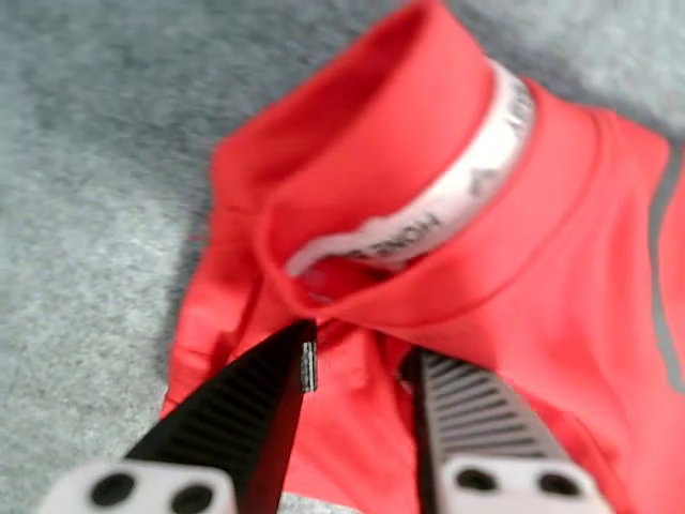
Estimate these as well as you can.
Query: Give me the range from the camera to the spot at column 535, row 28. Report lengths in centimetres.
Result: 10.0 centimetres
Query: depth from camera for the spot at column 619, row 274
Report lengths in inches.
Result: 4.4 inches
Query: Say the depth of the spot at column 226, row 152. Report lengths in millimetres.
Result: 108 millimetres
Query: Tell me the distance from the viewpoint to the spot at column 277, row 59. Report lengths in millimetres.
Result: 103 millimetres
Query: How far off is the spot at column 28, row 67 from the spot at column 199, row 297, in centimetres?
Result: 6.4 centimetres
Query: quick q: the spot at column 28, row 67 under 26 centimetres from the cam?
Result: Yes
